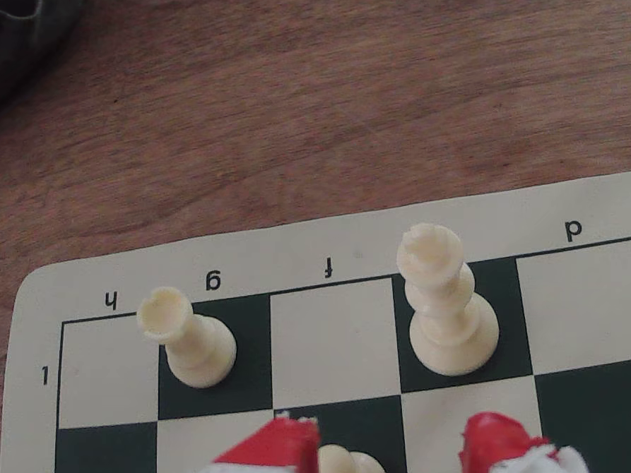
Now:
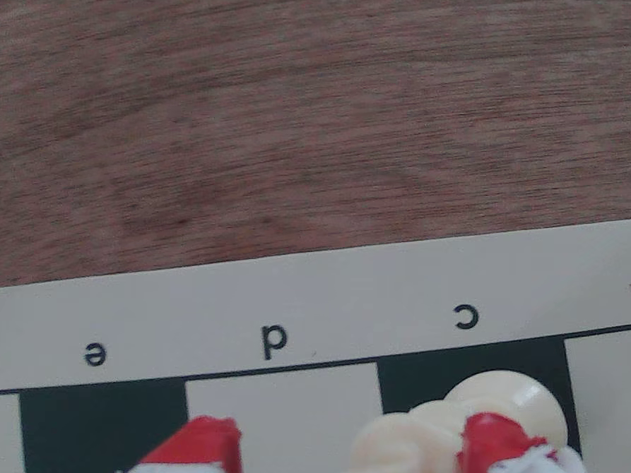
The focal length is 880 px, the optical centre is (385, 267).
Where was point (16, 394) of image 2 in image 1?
[390, 278]
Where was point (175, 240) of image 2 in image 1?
[502, 175]
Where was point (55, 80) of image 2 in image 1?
[401, 85]
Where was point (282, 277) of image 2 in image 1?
[575, 193]
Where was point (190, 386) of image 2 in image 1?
[519, 262]
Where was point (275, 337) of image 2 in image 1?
[573, 228]
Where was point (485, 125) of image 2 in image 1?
out of view
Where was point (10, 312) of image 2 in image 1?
[384, 225]
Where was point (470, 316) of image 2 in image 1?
out of view
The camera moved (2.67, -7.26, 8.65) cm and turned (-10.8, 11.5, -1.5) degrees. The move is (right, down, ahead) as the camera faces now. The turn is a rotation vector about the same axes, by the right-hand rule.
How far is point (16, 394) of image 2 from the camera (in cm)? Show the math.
In image 1: (390, 278)
Lens distortion: too large to triangulate
Depth ~ 16.4 cm
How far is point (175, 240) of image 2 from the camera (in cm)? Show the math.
In image 1: (502, 175)
Lens distortion: small
With the camera's turn undone = (502, 175) rotated by (10.8, -11.5, 1.5) degrees = (330, 3)
Parallax in y = 3 - 240 = -237 px
Pixels from centre = 3 - 267 = -264 px
Depth = (focal length * move down - pixels from centre * move ahead) / parallax = (880 * (-7.26) - (-264) * 8.65) / (-237) = (-6388.8 - (-2283.6)) / (-237) = -4105.2 / (-237) = 17.3 cm
